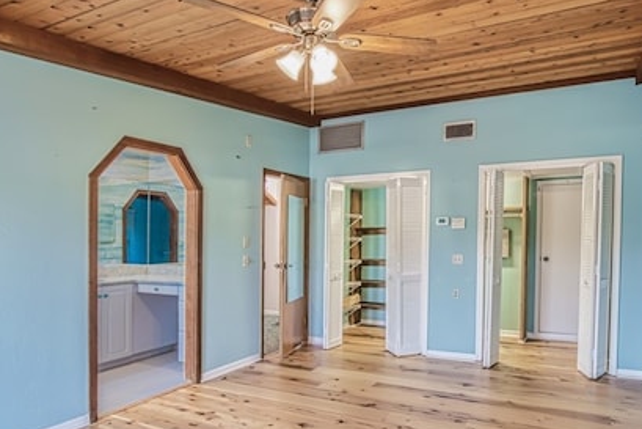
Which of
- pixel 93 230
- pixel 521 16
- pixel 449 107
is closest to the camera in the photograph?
pixel 521 16

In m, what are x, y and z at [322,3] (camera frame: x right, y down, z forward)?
(0.03, -0.97, 2.23)

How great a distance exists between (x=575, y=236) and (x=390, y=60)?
139 inches

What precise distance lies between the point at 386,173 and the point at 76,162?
304cm

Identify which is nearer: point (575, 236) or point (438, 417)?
point (438, 417)

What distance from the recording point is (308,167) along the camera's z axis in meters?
5.88

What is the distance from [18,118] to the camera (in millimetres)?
3352

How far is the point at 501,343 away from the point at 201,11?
485 centimetres

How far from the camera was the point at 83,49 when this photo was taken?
12.1ft

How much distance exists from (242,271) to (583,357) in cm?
364

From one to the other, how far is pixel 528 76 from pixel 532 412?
9.83 feet

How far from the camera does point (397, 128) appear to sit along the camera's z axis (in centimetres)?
529

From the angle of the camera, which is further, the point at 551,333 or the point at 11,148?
the point at 551,333

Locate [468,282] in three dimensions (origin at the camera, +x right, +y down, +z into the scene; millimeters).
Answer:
(1636, 746, 4739)

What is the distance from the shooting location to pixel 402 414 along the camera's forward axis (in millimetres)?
3380

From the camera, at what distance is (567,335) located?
214 inches

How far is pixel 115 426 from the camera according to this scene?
3.48 meters

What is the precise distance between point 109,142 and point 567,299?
537 centimetres

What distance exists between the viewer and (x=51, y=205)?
3468 mm

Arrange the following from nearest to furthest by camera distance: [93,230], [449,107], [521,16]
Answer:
[521,16], [93,230], [449,107]

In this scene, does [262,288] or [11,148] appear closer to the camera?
[11,148]

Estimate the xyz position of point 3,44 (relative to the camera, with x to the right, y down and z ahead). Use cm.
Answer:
(-195, -104, 330)

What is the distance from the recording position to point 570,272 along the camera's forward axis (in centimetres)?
546
